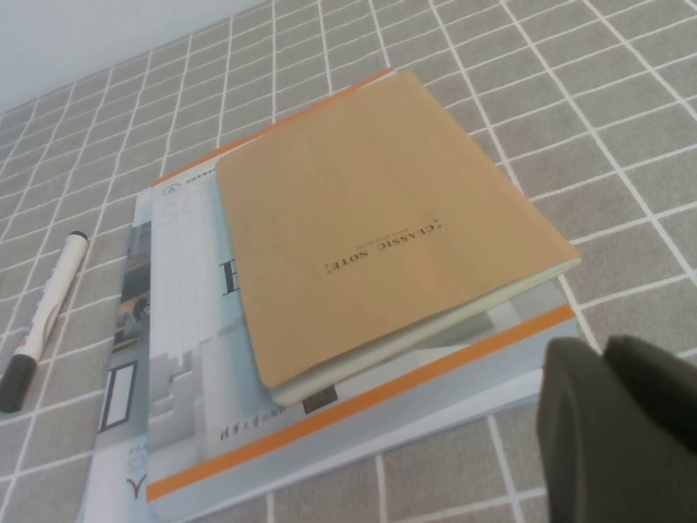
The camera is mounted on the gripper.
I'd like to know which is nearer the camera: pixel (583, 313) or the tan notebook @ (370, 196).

pixel (583, 313)

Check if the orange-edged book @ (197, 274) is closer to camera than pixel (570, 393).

no

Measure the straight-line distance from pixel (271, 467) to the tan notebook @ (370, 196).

153 millimetres

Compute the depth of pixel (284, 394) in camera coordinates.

284 millimetres

